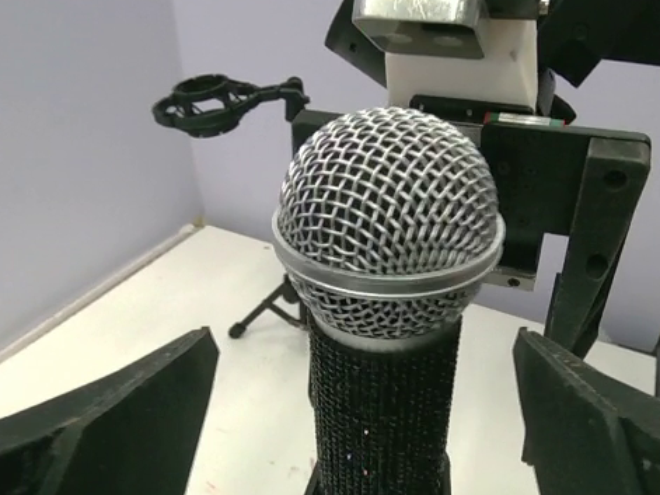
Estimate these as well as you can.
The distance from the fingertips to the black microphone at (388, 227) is 5cm.
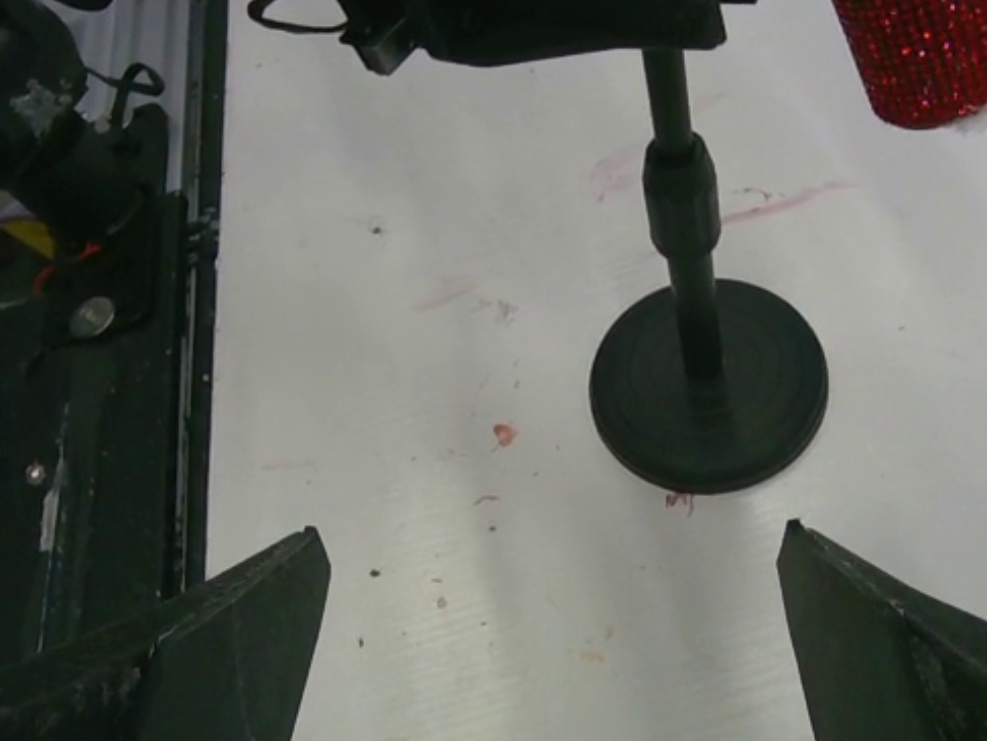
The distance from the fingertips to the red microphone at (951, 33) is 13cm.
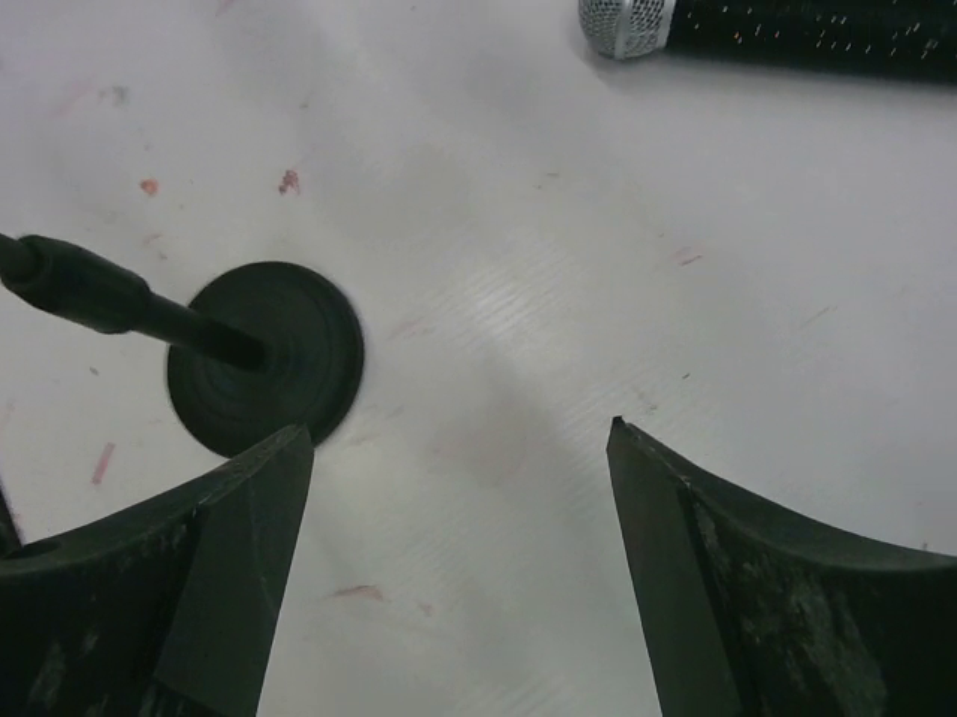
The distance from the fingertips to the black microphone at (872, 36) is 29cm.
